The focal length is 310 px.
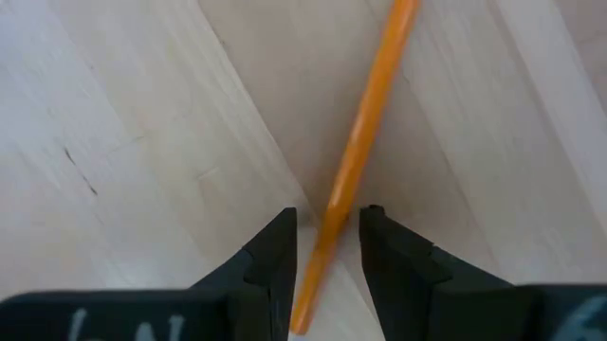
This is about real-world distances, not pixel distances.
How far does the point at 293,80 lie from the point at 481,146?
6.4cm

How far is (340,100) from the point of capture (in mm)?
100

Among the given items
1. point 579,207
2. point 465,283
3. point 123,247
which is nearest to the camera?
point 465,283

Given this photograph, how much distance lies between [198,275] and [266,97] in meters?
0.073

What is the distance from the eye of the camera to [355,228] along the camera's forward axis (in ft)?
0.354

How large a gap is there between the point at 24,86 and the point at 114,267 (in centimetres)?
7.6

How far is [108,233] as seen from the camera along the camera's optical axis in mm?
121

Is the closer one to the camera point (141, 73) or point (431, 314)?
point (431, 314)

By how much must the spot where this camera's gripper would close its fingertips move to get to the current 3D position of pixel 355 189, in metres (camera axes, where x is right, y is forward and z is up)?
(0.006, -0.005, 0.012)

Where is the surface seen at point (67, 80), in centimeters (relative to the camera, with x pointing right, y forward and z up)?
(-8.6, 11.0, 3.3)

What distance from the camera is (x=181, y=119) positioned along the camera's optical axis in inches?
4.25

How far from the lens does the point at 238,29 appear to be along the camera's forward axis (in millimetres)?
100

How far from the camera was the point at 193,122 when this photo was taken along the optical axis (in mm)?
108

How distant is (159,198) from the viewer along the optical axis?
0.115 metres

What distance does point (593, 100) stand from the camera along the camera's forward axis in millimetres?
91

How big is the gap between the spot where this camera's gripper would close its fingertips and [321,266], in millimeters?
17

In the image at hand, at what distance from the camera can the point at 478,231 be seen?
0.103m

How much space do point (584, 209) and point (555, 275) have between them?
0.078 ft

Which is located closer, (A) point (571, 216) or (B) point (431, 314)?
(B) point (431, 314)

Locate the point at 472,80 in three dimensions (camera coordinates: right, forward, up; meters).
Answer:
(0.052, 0.094, 0.028)

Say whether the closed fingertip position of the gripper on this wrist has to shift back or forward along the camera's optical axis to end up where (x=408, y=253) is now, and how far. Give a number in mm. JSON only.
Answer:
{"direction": "back", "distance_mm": 38}

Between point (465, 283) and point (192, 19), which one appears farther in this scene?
point (192, 19)

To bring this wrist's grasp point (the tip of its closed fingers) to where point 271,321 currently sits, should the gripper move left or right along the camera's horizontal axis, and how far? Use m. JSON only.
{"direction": "left", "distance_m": 0.017}

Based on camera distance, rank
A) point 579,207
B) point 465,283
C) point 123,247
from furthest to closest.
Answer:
point 123,247 → point 579,207 → point 465,283

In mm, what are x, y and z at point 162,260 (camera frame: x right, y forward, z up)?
(-56, 120, -35)

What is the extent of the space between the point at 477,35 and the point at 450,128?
0.093 feet

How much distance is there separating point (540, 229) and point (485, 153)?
0.032 metres
